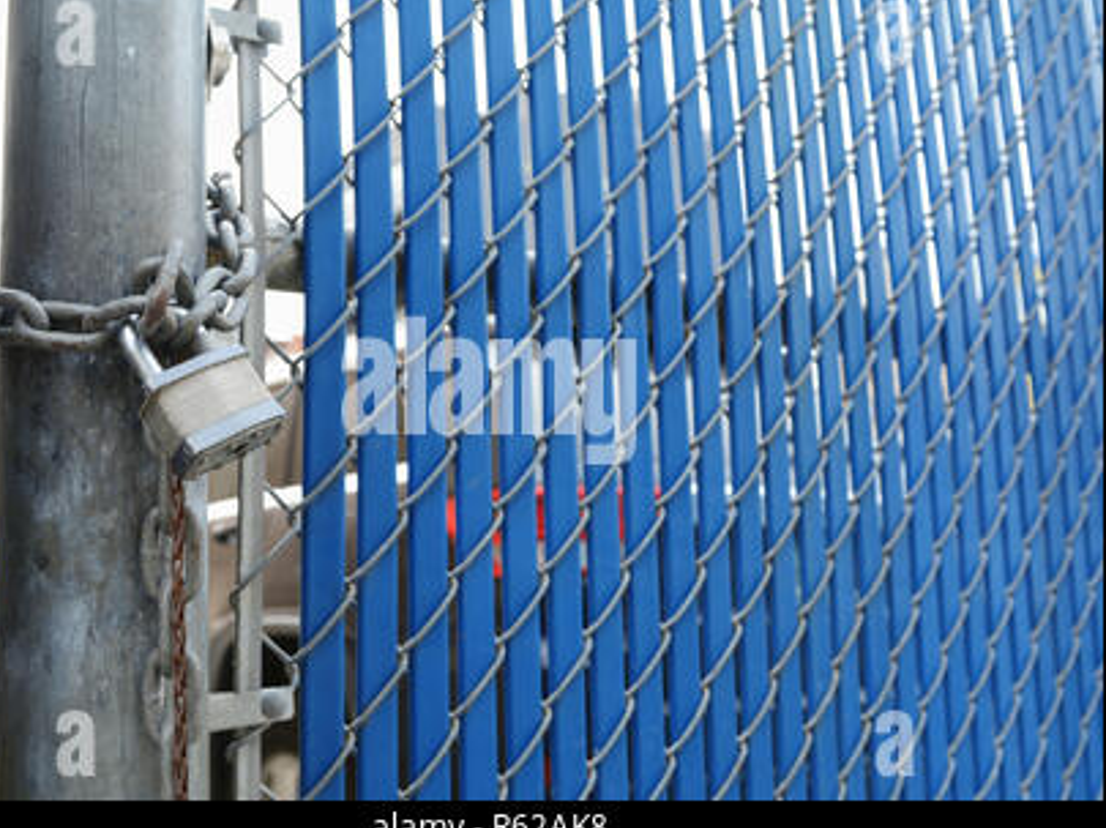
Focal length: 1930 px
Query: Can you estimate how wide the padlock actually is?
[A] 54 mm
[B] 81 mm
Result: A
